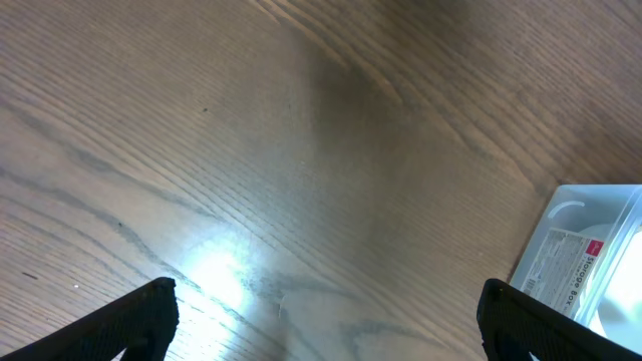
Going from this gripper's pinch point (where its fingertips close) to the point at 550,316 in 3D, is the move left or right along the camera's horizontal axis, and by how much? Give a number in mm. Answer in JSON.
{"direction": "right", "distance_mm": 50}

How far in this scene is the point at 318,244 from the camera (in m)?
0.312

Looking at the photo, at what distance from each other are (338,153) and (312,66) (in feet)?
0.276

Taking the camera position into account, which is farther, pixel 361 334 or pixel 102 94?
pixel 361 334

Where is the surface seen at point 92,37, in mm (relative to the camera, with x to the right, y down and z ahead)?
(-203, -127, 284)

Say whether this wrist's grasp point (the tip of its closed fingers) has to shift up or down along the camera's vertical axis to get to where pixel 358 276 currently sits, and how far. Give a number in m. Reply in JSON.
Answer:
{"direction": "down", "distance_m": 0.059}

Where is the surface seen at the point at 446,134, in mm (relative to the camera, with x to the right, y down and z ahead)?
(120, -45, 316)

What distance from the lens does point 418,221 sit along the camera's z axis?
1.045 feet

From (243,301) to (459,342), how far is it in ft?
0.730

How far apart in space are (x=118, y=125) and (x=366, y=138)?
22.6 centimetres

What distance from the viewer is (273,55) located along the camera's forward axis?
0.977 feet

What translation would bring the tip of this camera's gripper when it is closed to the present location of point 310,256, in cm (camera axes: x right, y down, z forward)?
(-1.1, 3.8, 21.7)

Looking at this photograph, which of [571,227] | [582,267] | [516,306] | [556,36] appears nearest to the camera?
[516,306]

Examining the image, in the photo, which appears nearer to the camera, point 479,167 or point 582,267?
point 582,267

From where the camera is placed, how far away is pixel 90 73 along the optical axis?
0.937 feet

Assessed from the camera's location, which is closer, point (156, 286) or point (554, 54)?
point (156, 286)

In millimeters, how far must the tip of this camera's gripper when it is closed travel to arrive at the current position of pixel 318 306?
237

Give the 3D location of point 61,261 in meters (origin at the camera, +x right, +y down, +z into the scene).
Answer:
(-0.238, 0.073, 0.293)

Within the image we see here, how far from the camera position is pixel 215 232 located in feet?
0.994

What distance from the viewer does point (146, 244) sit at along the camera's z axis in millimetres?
299

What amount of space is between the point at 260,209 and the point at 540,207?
28.0 cm

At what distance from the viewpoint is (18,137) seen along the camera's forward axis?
0.284 m

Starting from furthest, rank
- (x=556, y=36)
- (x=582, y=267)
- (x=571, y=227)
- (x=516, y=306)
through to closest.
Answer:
(x=556, y=36), (x=571, y=227), (x=582, y=267), (x=516, y=306)

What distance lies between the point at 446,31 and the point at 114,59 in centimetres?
30.6

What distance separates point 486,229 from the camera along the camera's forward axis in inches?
12.79

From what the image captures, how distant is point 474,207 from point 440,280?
80 millimetres

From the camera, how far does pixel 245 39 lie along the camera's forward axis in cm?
29.5
